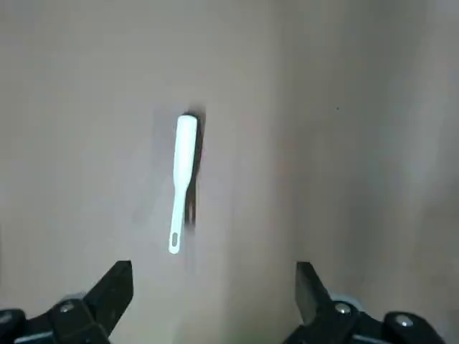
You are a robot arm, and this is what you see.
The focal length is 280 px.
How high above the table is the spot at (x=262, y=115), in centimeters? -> 0.0 centimeters
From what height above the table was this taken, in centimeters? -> 61.0 centimeters
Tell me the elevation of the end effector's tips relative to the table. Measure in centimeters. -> 46.3 centimeters
